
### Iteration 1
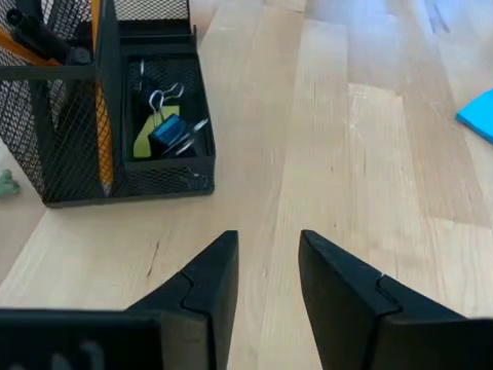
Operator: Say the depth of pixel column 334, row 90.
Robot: It's 29.5 cm away.
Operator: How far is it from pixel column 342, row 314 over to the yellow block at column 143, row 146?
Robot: About 16.6 cm, straight-line.
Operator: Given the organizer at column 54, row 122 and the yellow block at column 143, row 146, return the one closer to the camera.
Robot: The organizer is nearer the lens.
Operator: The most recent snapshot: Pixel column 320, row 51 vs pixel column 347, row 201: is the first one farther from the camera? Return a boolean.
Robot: true

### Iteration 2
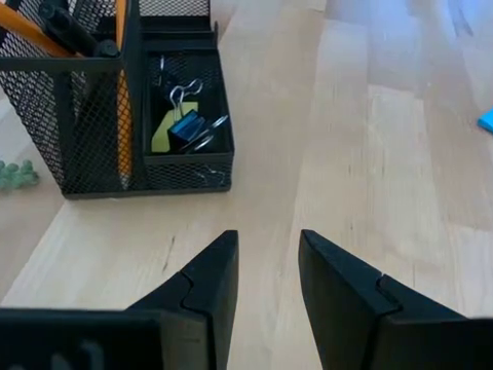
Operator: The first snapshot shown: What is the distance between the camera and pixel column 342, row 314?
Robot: That's 7.1 cm.

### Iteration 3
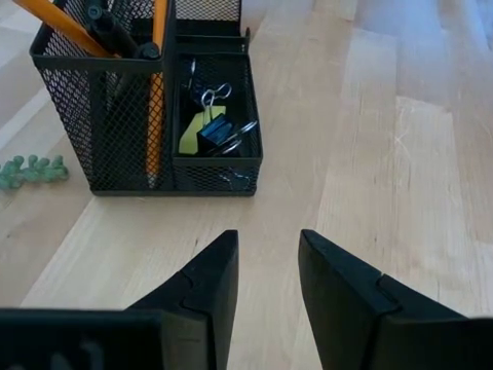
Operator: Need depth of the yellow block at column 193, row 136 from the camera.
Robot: It's about 21.6 cm away.
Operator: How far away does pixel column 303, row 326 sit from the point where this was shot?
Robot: Depth: 17.4 cm.
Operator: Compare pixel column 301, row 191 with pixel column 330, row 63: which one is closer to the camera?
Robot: Closer: pixel column 301, row 191

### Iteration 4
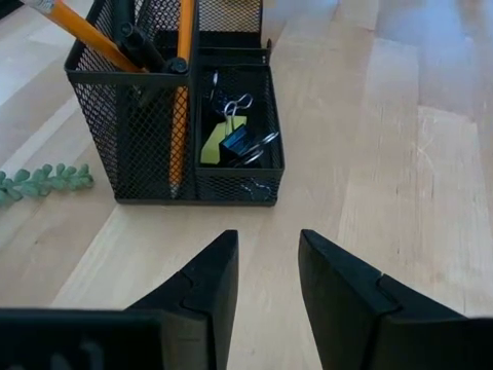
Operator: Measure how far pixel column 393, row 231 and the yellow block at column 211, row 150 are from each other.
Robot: Roughly 12.8 cm in a straight line.
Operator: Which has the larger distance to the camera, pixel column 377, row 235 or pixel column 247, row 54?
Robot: I think pixel column 247, row 54.
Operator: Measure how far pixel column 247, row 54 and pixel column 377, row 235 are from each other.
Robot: Just about 18.4 cm.
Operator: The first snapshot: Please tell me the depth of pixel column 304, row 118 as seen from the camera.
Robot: It's 27.0 cm away.
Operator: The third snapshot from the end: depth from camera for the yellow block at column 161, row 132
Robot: 21.3 cm or so.
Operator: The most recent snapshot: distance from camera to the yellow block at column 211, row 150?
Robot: It's roughly 22.0 cm from the lens.
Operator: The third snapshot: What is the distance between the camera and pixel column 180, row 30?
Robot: Depth: 30.3 cm.
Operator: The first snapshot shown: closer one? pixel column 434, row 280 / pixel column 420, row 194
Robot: Pixel column 434, row 280 is the nearer one.
